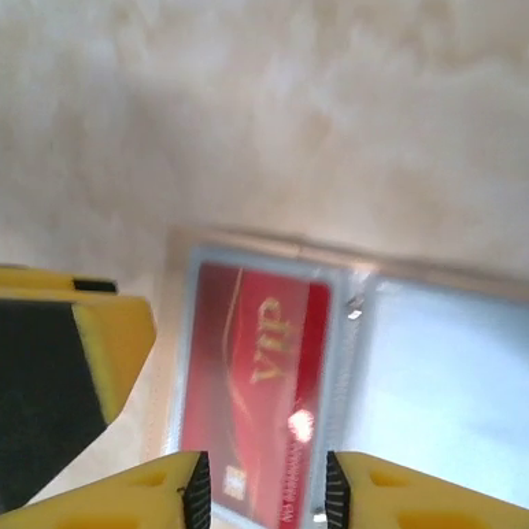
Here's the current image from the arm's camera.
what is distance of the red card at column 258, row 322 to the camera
Around 0.183 m.

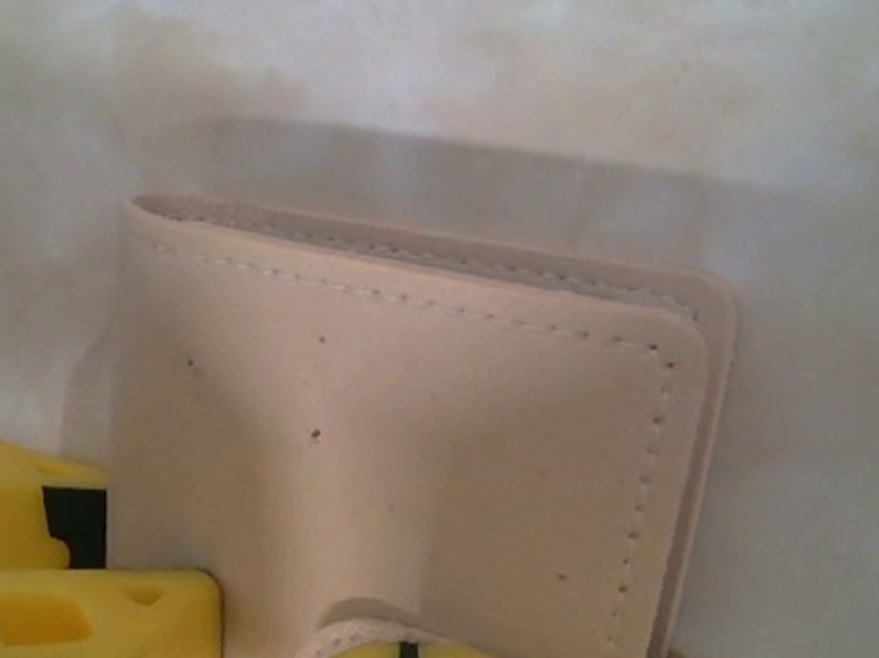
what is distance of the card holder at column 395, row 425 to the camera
Around 0.091 m.

